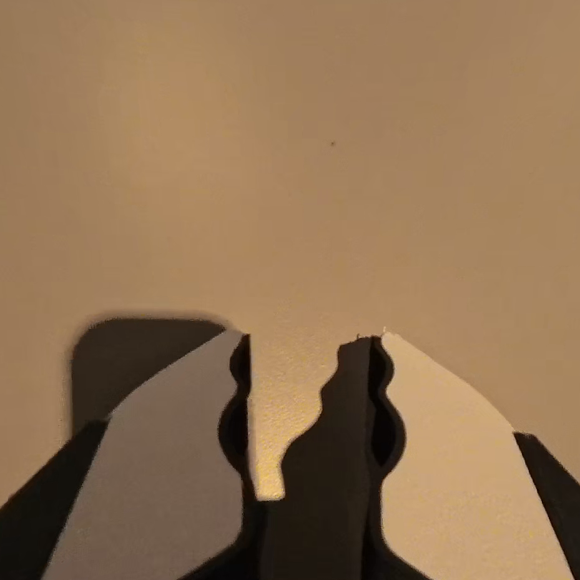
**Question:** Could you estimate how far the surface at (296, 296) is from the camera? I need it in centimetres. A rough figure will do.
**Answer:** 15 cm

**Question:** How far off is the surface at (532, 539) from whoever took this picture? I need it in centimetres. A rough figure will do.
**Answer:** 7 cm

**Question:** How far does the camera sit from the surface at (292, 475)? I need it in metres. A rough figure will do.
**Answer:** 0.14 m

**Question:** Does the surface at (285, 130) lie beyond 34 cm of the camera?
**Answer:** No

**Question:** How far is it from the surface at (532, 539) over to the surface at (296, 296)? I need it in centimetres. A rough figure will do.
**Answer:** 10 cm

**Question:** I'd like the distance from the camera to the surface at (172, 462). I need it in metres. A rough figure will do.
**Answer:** 0.08 m

